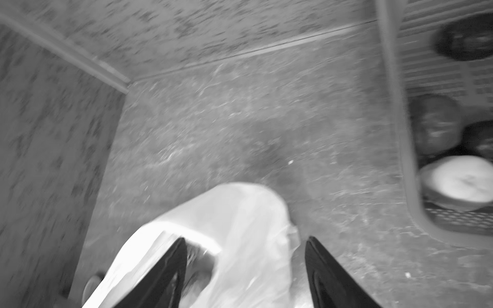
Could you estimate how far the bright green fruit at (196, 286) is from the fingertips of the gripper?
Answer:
approximately 0.308 metres
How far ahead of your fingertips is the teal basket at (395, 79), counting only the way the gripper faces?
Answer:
approximately 0.178 metres
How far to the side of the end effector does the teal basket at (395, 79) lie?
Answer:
right: 0.203 metres
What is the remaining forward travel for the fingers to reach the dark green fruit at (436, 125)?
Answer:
approximately 0.155 metres
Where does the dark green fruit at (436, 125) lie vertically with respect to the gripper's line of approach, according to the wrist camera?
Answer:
up: 0.011 metres
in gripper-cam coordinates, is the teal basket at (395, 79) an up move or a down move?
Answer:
up
